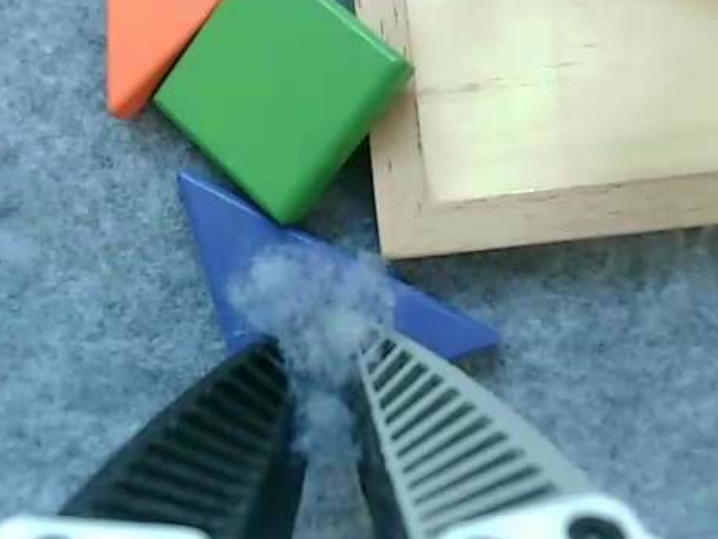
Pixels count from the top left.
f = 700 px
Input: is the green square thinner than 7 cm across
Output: Yes
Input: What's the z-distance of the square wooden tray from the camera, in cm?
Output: 13.0 cm
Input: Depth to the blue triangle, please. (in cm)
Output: 12.4 cm
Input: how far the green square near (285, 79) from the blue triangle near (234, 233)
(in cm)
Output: 2.8 cm
